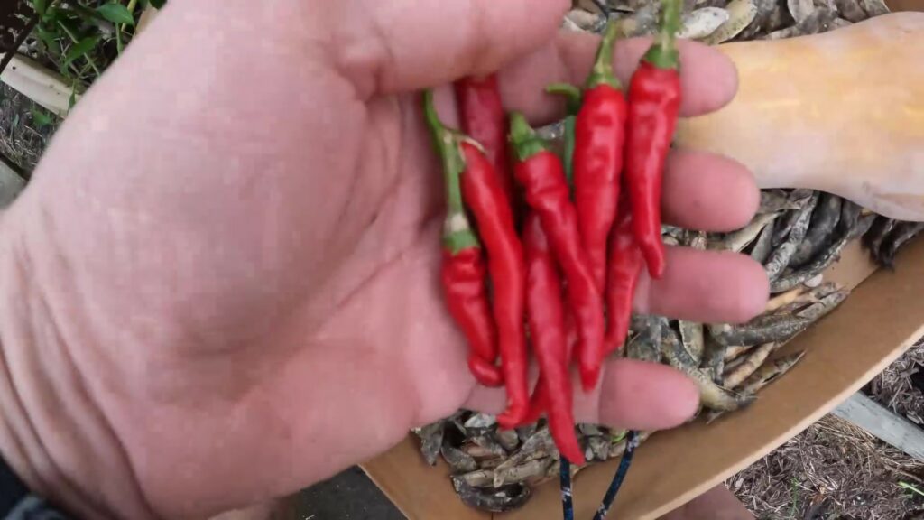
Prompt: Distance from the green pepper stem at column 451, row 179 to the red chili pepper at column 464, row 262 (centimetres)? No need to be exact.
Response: Around 2 centimetres.

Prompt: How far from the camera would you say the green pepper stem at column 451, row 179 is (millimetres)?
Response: Around 267 millimetres.

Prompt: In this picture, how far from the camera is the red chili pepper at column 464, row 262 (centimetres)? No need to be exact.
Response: Roughly 27 centimetres from the viewpoint.

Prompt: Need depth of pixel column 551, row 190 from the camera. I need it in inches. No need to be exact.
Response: Somewhere near 10 inches.

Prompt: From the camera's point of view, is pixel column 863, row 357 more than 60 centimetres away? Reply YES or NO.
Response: NO

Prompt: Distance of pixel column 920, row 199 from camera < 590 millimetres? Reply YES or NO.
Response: YES

